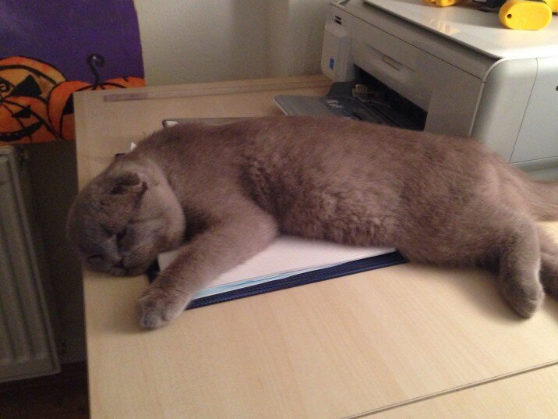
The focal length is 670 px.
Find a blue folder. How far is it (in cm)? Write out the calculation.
Position in the image: (294, 279)
Endpoints: (150, 279), (407, 260)
Span in the image = √((407 - 150)² + (279 - 260)²) = 258 px
True span ≈ 26.0 cm
Depth = focal length × true span / span in the image = 670 × 26.0 / 258 = 67.5 cm
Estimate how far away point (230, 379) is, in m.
0.567
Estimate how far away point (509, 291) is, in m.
0.652
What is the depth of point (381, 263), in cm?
69.9
